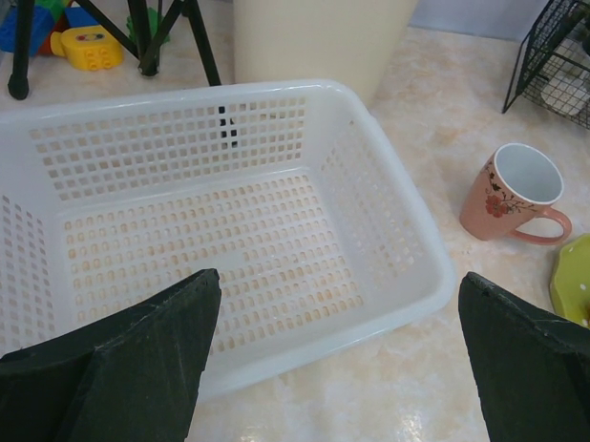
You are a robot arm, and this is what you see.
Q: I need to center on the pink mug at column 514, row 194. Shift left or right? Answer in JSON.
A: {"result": "right"}
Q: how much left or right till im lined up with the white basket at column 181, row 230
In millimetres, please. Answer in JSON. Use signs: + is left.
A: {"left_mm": 156}
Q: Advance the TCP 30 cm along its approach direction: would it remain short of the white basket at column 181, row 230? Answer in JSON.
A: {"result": false}
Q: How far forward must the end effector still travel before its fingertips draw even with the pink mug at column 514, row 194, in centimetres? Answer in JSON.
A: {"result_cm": 21.3}
